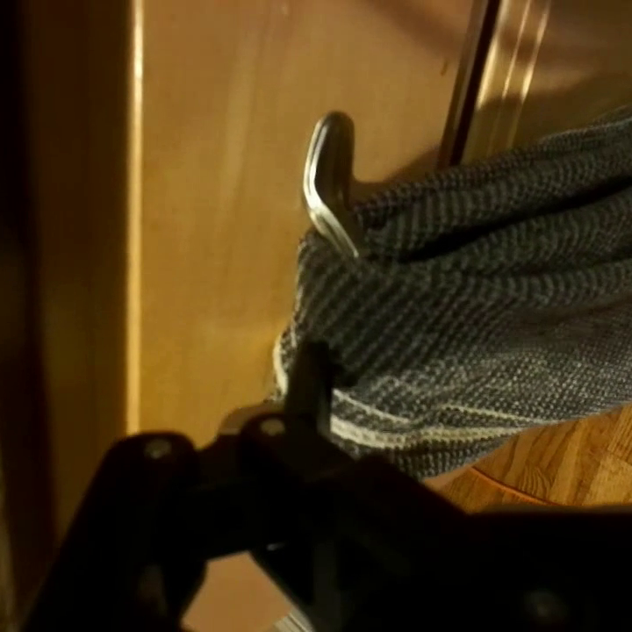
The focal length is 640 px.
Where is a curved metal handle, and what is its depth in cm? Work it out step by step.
Location: (329, 171)
Edges: (324, 116), (336, 250)
Apparent size = √((336 - 324)² + (250 - 116)²) = 135 px
True size ≈ 3.5 cm
Distance = focal length × true size / apparent size = 640 × 3.5 / 135 = 16.6 cm
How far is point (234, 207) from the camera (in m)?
0.16
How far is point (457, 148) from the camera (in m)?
0.23
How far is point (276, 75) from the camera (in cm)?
15.2
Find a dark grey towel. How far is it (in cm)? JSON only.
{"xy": [567, 281], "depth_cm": 20.2}
